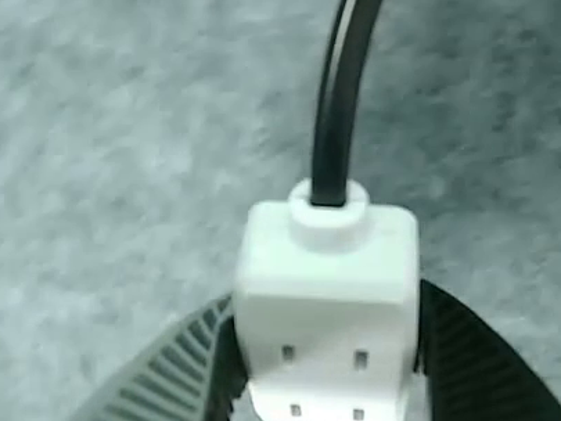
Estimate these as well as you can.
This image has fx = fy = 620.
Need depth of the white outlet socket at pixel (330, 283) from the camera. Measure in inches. The camera is 3.9 in from the white outlet socket at pixel (330, 283).
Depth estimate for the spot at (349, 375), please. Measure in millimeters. It's about 109 mm away.
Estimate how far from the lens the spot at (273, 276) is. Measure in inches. Roughly 4.0 in from the viewpoint.
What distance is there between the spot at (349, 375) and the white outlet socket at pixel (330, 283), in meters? About 0.020 m apart.
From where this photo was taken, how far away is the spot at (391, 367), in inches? Approximately 4.2 in.
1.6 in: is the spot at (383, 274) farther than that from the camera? yes
